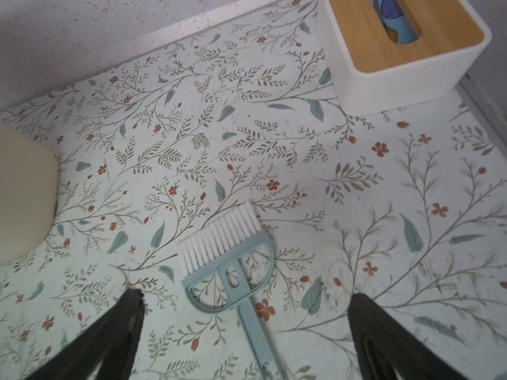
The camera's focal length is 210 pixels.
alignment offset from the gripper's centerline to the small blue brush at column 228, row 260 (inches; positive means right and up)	(-0.7, -3.5)
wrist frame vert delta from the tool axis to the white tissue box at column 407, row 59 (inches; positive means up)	3.8
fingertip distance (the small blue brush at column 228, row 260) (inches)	5.7
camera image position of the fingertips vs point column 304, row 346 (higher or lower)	higher
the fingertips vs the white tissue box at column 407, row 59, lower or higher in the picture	lower
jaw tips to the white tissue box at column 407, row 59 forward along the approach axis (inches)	6.8
